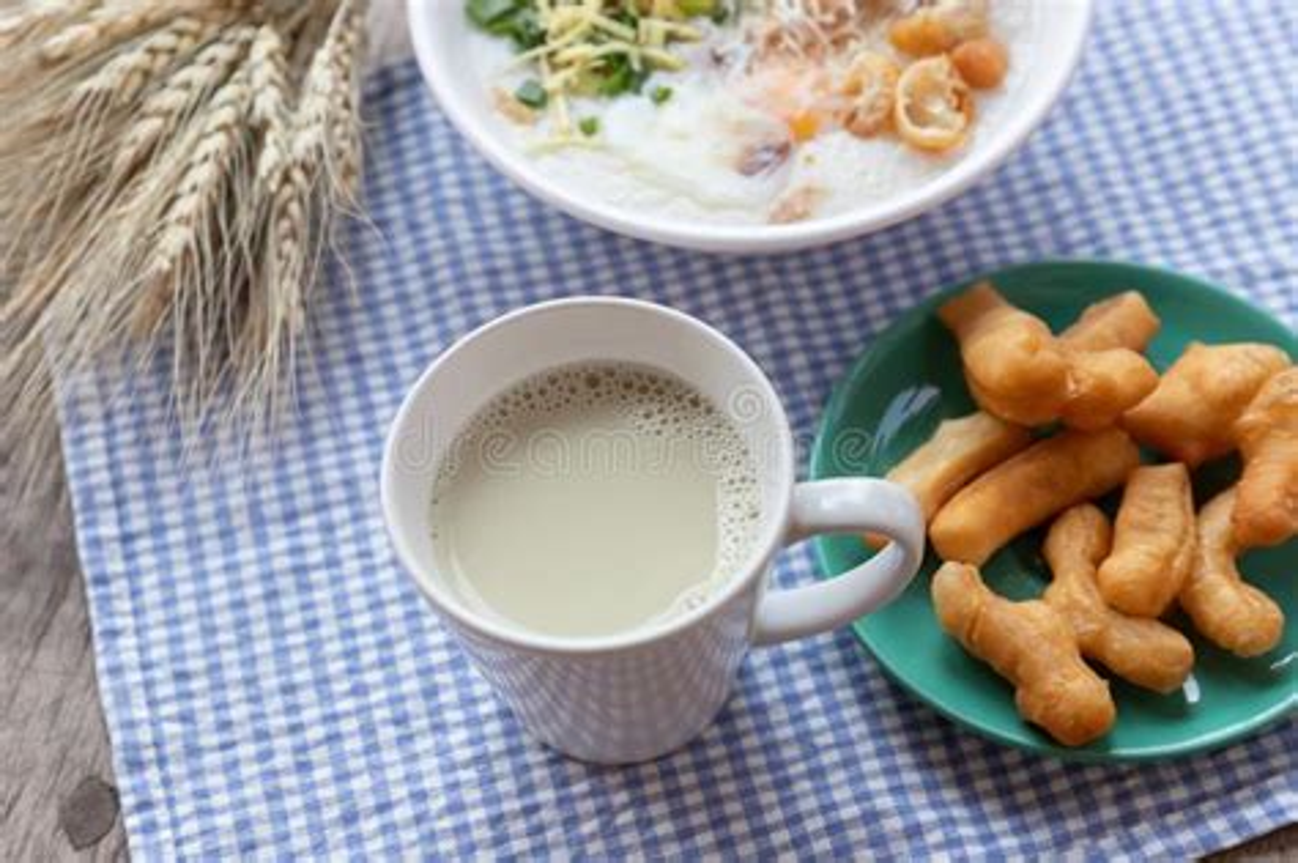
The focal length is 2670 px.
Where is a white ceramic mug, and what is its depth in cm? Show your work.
Location: (691, 642)
Endpoints: (417, 384), (800, 636)
Apparent size = √((800 − 417)² + (636 − 384)²) = 458 px
Real size ≈ 9.4 cm
Depth = focal length × real size / apparent size = 2670 × 9.4 / 458 = 54.8 cm
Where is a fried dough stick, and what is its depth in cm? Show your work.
Location: (1031, 491)
Endpoints: (935, 543), (1129, 439)
Apparent size = √((1129 − 935)² + (543 − 439)²) = 220 px
Real size ≈ 4.9 cm
Depth = focal length × real size / apparent size = 2670 × 4.9 / 220 = 59.5 cm
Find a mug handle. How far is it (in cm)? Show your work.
Location: (855, 582)
Endpoints: (762, 645), (899, 486)
Apparent size = √((899 − 762)² + (645 − 486)²) = 210 px
Real size ≈ 4.3 cm
Depth = focal length × real size / apparent size = 2670 × 4.3 / 210 = 54.7 cm
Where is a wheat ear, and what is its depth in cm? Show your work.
Location: (195, 201)
Endpoints: (149, 332), (245, 69)
Apparent size = √((245 − 149)² + (332 − 69)²) = 280 px
Real size ≈ 6.8 cm
Depth = focal length × real size / apparent size = 2670 × 6.8 / 280 = 64.8 cm
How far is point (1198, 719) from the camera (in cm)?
57.2
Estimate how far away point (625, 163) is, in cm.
65.7
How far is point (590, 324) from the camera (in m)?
0.558
